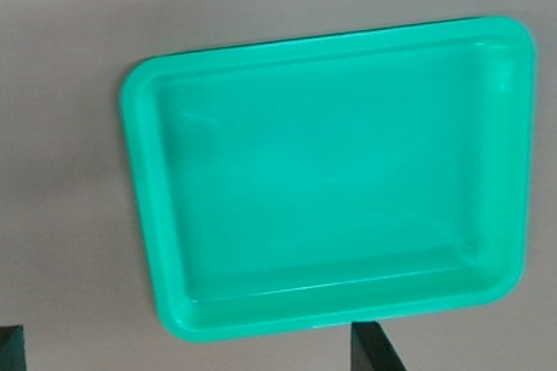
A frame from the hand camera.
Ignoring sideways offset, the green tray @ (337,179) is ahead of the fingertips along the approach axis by 33cm.
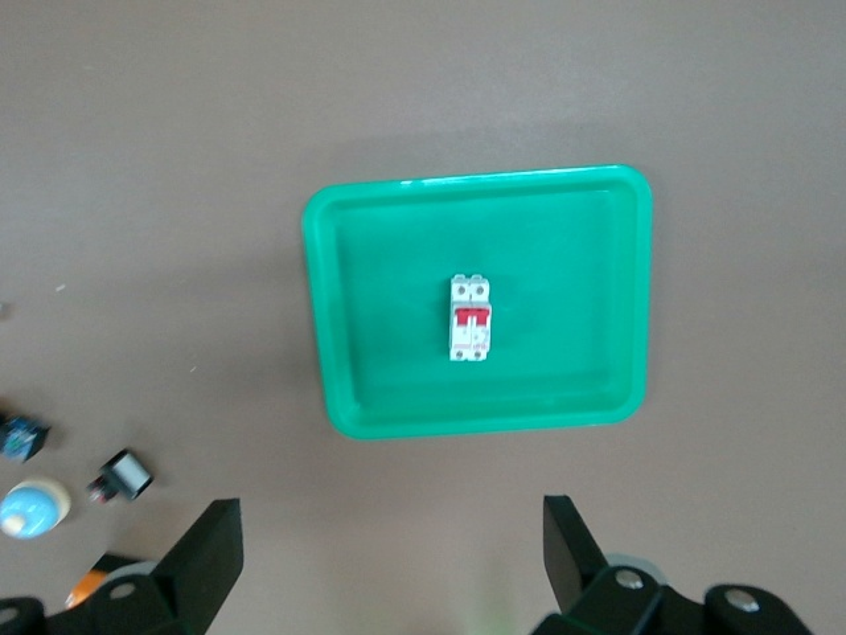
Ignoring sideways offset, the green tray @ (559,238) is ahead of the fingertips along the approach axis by 36cm.
